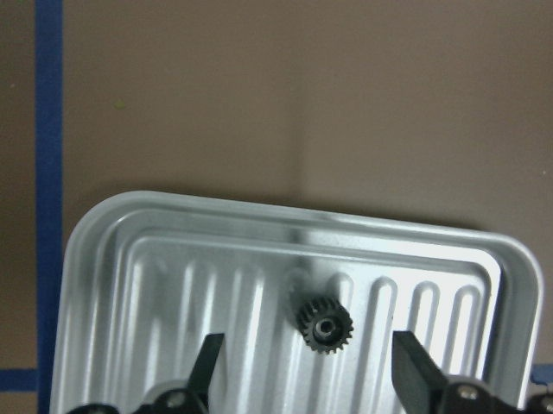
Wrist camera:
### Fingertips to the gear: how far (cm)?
1.3 centimeters

